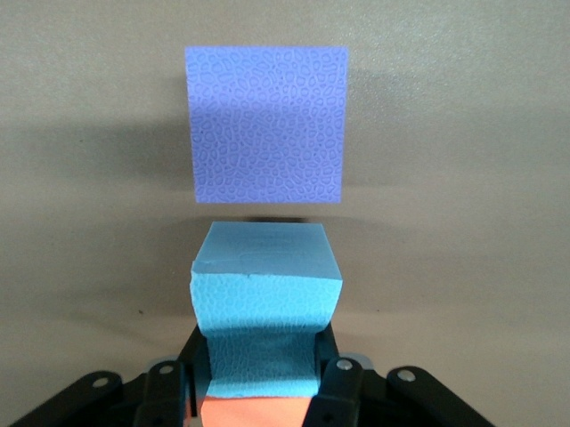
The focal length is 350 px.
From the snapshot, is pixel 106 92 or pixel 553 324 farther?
pixel 553 324

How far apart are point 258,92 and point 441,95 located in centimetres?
11.1

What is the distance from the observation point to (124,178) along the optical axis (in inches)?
7.81

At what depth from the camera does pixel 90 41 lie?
0.176 m

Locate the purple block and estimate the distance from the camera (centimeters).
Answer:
[264, 125], 13.1 centimeters

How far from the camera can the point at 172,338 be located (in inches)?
9.20

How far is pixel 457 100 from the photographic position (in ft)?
0.607

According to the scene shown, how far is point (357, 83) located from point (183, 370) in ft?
0.516

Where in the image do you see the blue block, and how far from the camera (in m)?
(263, 312), 0.144 m

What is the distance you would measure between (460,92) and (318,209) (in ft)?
0.326

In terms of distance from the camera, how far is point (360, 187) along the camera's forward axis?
0.658ft

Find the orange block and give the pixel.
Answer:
(253,414)

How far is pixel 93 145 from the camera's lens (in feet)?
0.631

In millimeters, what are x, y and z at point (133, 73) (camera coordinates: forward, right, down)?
(180, -81, -75)

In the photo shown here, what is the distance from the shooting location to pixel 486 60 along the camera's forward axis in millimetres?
179

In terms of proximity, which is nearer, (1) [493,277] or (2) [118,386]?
(2) [118,386]

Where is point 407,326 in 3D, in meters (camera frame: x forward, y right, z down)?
(0.231, 0.081, 0.075)

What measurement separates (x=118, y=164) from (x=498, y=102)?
8.42 inches

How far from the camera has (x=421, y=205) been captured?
20.4 centimetres

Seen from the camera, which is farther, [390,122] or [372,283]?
[372,283]
